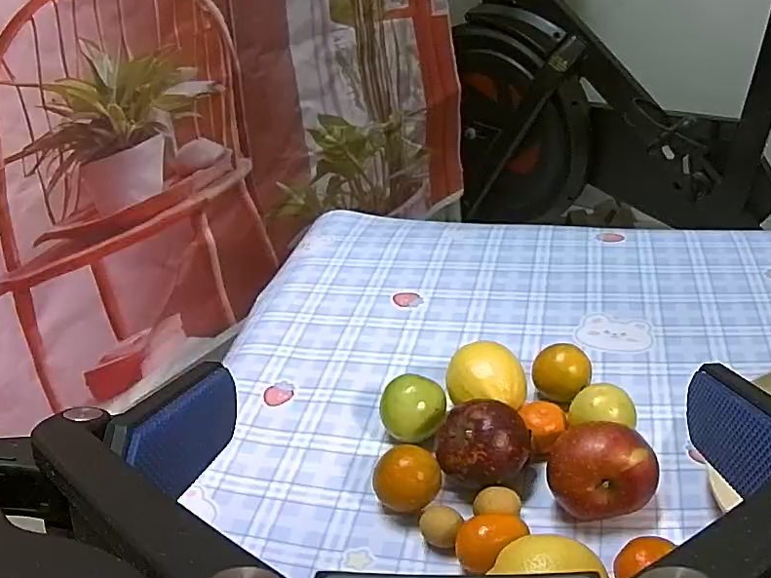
**Which side of the yellow lemon-like fruit at pixel <486, 371> is the inner side, facing the red apple, in the image, left or right?
[1] right
[2] left**
1

**If the red apple were nudged slightly to the right from the camera's view, would the red apple and the dark purple-brown fruit at pixel <483, 442> end up further apart or closer together?
[1] further apart
[2] closer together**
1

